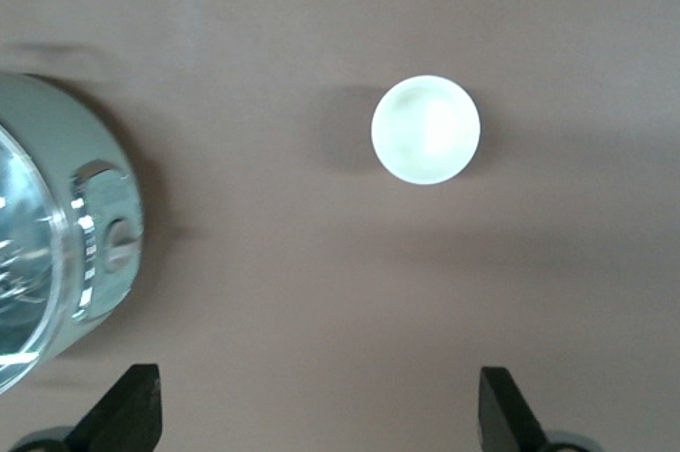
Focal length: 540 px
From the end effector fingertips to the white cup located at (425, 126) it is 281 mm.
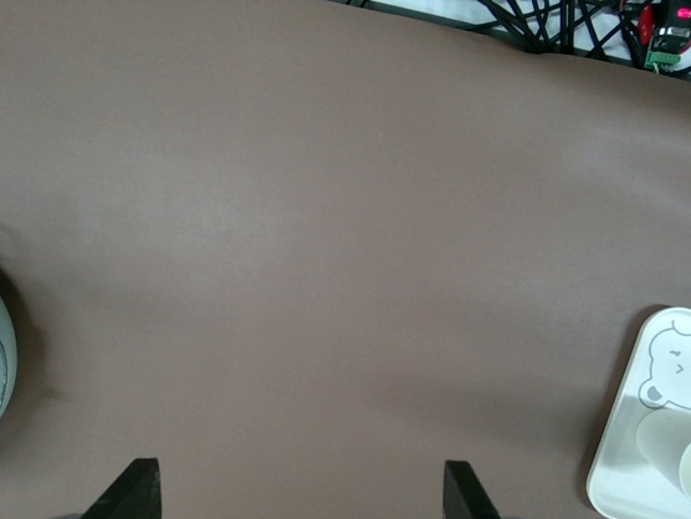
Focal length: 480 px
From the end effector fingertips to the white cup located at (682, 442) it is 397 mm.
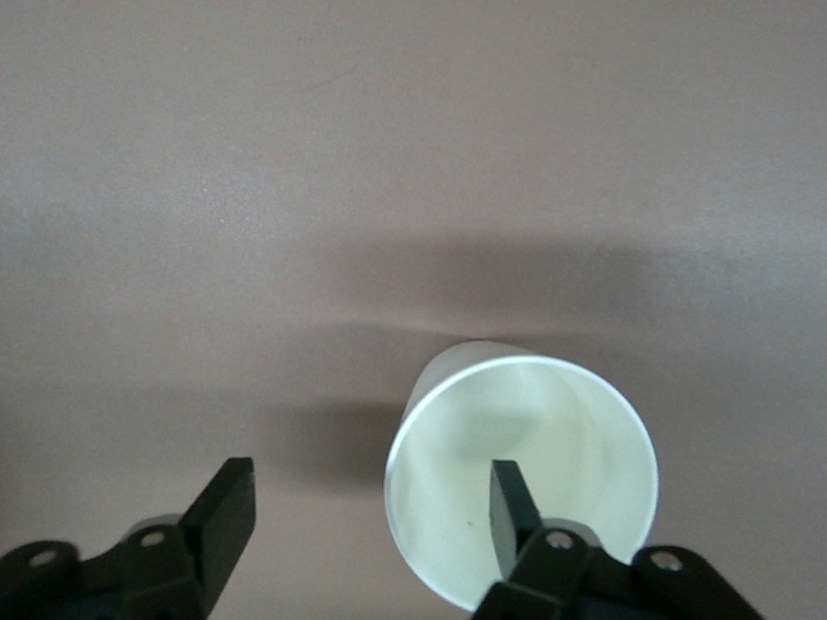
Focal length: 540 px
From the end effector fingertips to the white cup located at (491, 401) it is 73 mm.
